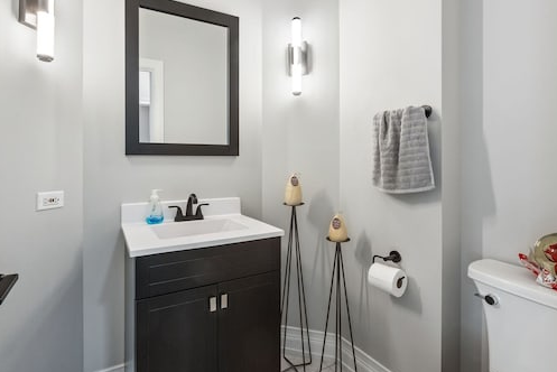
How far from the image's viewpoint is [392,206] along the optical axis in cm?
153

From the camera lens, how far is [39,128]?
1.20m

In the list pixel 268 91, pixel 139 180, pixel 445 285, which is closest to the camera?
pixel 445 285

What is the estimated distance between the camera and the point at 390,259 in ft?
4.99

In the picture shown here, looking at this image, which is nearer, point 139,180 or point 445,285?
point 445,285

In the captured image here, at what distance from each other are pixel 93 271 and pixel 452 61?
200cm

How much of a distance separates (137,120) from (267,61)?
36.6 inches

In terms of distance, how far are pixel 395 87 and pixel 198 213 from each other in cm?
124

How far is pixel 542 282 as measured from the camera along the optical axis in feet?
3.39

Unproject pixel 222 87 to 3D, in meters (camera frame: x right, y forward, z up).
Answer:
(-0.36, 1.82, 0.62)

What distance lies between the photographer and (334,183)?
185cm

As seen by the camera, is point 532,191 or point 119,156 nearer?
point 532,191

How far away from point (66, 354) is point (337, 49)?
7.07ft

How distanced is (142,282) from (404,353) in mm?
1267

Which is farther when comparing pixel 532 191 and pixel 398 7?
pixel 398 7

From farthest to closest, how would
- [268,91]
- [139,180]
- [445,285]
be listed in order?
[268,91] → [139,180] → [445,285]

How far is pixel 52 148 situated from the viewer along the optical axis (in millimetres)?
1268

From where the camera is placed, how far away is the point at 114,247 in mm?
1554

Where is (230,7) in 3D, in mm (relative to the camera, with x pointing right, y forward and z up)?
(-311, 1806, 1142)

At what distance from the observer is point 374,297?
1670mm

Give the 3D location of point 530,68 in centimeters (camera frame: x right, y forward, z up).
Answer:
(94, 116, 44)

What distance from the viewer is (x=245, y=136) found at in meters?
1.91

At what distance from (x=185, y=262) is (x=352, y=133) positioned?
112 cm
